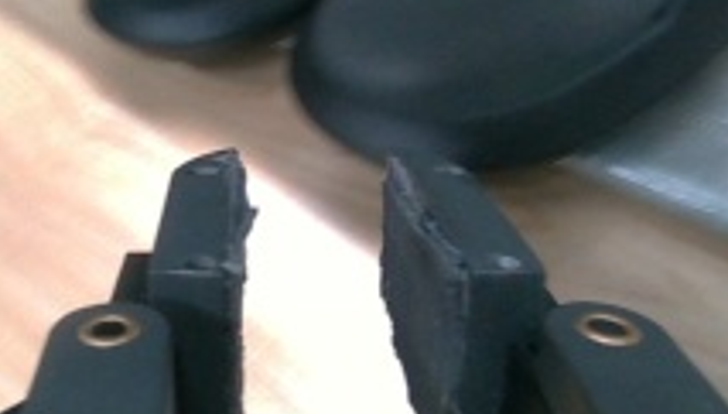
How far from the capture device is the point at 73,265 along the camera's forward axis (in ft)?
0.681

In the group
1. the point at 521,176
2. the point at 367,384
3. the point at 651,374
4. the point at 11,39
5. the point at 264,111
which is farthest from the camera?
the point at 11,39

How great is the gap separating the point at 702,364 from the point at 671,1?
8.0 cm

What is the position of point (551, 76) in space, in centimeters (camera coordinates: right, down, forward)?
(4.2, -3.0, 17.4)

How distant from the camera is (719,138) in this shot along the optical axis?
195mm

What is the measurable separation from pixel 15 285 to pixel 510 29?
0.503 feet

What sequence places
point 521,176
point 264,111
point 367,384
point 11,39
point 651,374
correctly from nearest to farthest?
point 651,374 → point 367,384 → point 521,176 → point 264,111 → point 11,39

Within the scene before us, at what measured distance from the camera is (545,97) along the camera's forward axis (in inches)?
6.84

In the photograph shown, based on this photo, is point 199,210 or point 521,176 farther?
point 521,176

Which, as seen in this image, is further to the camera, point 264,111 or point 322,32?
point 264,111

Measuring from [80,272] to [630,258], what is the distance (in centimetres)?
14.5

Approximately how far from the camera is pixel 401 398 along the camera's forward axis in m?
0.174

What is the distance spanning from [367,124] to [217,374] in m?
0.106

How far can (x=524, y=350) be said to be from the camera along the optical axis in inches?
3.20

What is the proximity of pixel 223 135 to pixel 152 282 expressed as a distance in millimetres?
155

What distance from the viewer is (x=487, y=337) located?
3.20 inches

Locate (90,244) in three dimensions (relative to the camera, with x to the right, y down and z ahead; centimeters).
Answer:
(-8.1, 1.1, 21.1)

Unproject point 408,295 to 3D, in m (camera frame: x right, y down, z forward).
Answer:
(0.005, 0.011, 0.096)

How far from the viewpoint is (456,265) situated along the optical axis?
8.2cm

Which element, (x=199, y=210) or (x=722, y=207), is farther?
(x=722, y=207)

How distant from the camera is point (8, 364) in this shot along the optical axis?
193 mm

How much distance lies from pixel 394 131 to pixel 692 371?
0.111m

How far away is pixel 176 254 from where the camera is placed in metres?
0.079
